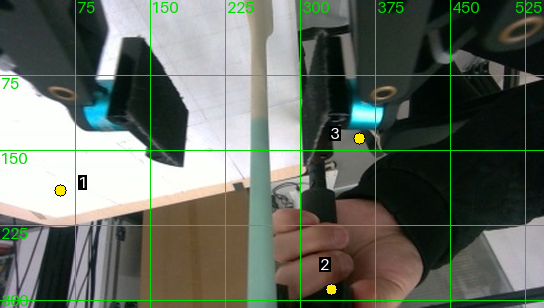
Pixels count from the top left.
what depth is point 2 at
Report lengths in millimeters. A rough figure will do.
175 millimeters
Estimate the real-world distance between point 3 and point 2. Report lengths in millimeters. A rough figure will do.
1696 millimeters
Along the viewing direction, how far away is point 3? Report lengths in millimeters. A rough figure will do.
1777 millimeters
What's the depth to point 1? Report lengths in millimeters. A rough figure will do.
455 millimeters
